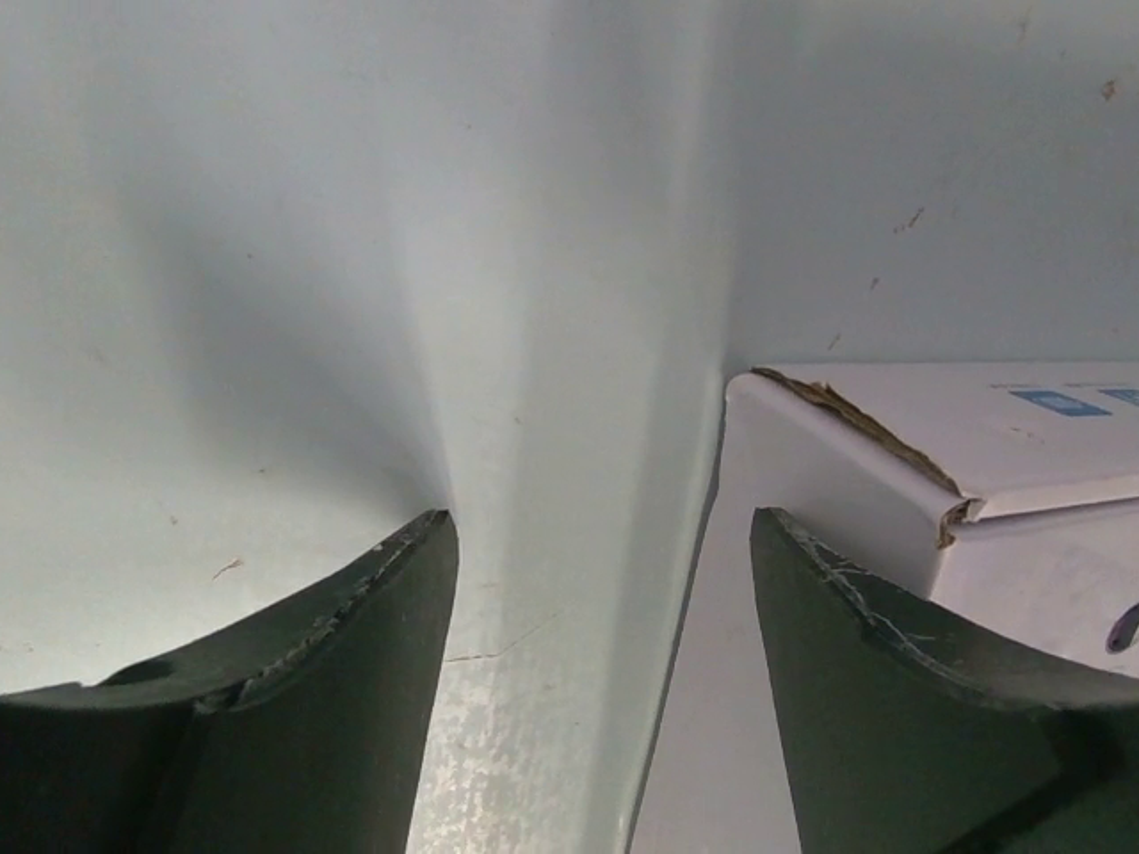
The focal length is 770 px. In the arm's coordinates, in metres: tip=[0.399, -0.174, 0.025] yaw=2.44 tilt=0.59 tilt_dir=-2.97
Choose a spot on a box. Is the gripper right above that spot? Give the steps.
Box: pixel (1109, 506)
Going straight down, the gripper lands at: (573, 491)
Error right in the image ≈ 0.075 m
Error up in the image ≈ 0.012 m
Image right, in the arm's axes = (cos(yaw), sin(yaw)) = (cos(2.44), sin(2.44)) = (-0.764, 0.645)
Image up, in the arm's axes = (-sin(yaw), cos(yaw)) = (-0.645, -0.764)
Move = error right · image right + error up · image up = 0.075 · (-0.764, 0.645) + 0.012 · (-0.645, -0.764) = (-0.065, 0.039) m
Goal = tip + move = (0.399, -0.174) + (-0.065, 0.039) = (0.334, -0.135) m
Length of the move = √((-0.065)² + 0.039²) = 0.076 m
Lined up (within 0.02 m)? 0.076 ≥ 0.02, so no
